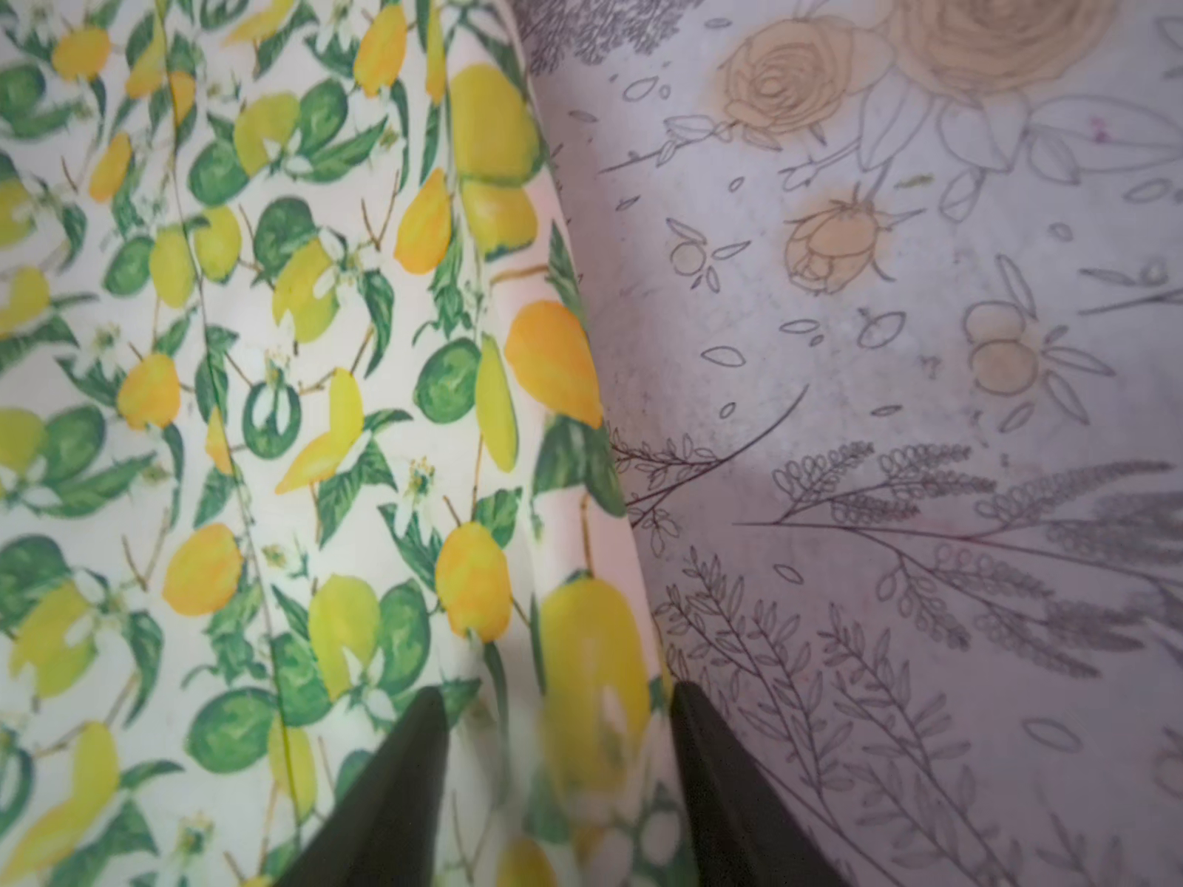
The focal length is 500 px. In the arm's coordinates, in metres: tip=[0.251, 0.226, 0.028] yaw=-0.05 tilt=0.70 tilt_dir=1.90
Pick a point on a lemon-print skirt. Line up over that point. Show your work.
Lemon-print skirt: at (284, 509)
Spot straight below the gripper: (562, 718)
Gap right in the picture ≈ -0.075 m
Gap up in the picture ≈ 0.037 m
Picture right, in the arm's axes = (cos(yaw), sin(yaw)) = (cos(-0.05), sin(-0.05)) = (0.999, -0.050)
Picture up, in the arm's axes = (-sin(yaw), cos(yaw)) = (0.050, 0.999)
Move = gap right * picture right + gap up * picture up = -0.075 * (0.999, -0.050) + 0.037 * (0.050, 0.999) = (-0.073, 0.041) m
Goal = tip + move = (0.251, 0.226) + (-0.073, 0.041) = (0.178, 0.267) m
Length of the move = sqrt((-0.073)^2 + 0.041^2) = 0.084 m
Already lined up (within 0.02 m)? 0.084 >= 0.02, so no
